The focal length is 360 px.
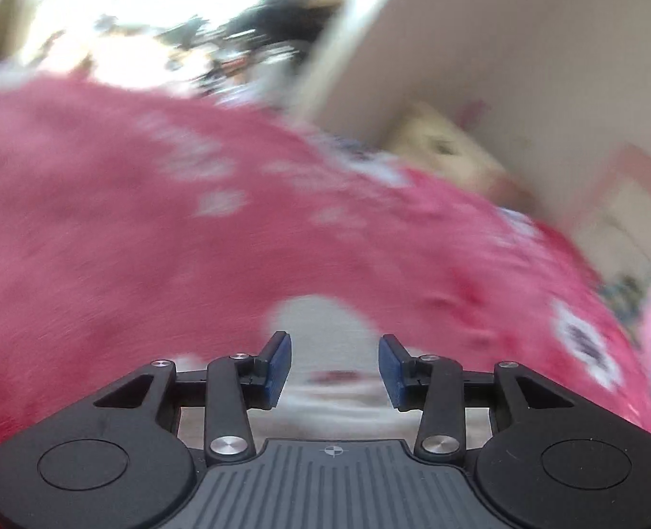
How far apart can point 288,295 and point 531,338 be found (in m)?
0.384

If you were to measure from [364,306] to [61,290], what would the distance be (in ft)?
0.815

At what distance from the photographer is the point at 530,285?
0.620 metres

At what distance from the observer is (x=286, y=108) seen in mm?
1653

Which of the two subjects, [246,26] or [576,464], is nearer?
[576,464]

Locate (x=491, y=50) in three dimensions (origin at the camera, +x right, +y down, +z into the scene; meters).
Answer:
(0.809, -1.050, 1.405)

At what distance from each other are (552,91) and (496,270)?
1.322 metres

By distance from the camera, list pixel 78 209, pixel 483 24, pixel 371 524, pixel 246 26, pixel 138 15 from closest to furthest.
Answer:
pixel 371 524 → pixel 78 209 → pixel 483 24 → pixel 246 26 → pixel 138 15

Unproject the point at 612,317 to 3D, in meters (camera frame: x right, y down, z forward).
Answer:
(0.850, 0.162, 0.811)

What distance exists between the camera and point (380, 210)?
49.1 centimetres

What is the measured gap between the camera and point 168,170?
0.318 metres

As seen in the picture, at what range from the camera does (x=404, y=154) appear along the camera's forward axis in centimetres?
152.6

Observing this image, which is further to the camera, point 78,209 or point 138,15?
point 138,15

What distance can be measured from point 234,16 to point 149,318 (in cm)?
195.5

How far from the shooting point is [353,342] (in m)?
0.284

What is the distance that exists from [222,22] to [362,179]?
1.776m

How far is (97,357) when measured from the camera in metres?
0.170

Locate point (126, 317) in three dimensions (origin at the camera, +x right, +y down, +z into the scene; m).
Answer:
(-0.124, 0.033, 0.198)

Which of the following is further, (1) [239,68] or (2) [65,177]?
(1) [239,68]

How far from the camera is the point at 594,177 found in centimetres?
111.1

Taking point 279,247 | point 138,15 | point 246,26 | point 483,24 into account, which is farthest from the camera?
point 138,15

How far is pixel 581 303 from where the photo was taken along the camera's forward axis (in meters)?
0.747

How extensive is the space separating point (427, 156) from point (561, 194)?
0.623 metres
